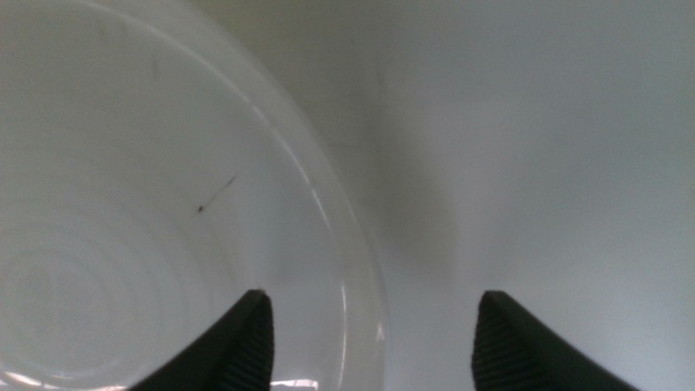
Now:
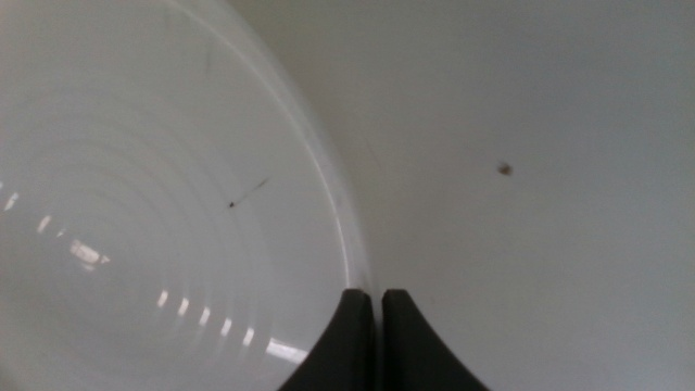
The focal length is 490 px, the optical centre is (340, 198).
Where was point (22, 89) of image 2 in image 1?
out of view
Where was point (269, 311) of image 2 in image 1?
out of view
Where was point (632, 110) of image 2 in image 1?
out of view
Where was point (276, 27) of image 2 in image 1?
out of view
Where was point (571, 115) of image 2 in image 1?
out of view
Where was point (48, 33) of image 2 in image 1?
out of view
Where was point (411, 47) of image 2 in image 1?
out of view
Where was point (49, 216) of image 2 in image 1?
out of view
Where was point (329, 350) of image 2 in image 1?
on the gripper
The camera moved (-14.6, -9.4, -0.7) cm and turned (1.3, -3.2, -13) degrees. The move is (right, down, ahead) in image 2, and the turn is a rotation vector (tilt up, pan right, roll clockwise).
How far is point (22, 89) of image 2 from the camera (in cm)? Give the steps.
Same point in image 1: out of view, so can't triangulate
Depth by eye: about 14.4 cm
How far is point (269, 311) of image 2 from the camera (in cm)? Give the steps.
Same point in image 1: out of view, so can't triangulate
Depth by eye: about 14.2 cm
